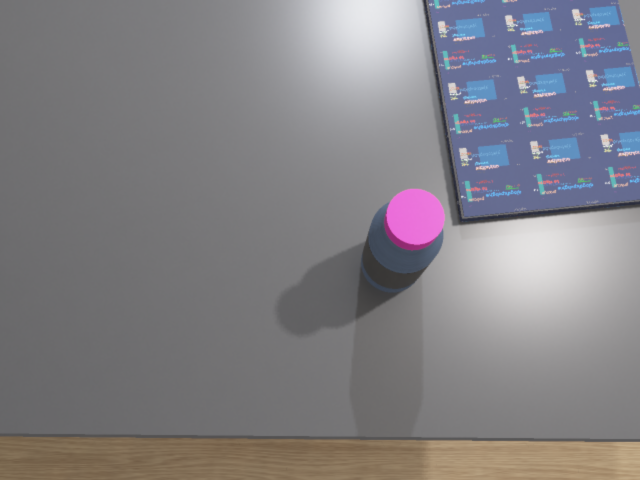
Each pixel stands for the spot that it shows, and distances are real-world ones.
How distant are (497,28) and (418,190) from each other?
203 mm

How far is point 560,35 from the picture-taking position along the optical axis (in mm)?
468

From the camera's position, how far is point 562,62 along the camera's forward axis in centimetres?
46.3

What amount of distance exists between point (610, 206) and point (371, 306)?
0.183 metres

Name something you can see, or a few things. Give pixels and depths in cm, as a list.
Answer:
- bottle (403, 240): 32.8 cm

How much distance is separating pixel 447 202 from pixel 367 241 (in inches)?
3.81

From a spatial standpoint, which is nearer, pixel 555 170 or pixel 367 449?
pixel 555 170

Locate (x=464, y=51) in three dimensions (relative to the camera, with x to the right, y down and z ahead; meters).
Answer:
(0.105, -0.137, 0.465)

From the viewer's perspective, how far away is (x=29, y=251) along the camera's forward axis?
0.440 m

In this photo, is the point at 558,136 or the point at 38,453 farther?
the point at 38,453

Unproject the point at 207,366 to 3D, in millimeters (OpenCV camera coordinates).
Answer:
(-74, 83, 421)

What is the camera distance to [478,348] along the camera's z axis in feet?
1.394

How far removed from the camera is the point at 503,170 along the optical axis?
44.2cm

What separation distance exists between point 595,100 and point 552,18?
7.1 cm

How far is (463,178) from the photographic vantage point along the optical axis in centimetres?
44.0

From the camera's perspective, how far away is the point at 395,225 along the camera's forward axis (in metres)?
0.330

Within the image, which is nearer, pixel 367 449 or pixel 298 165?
pixel 298 165

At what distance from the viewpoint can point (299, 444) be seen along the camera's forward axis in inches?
41.15
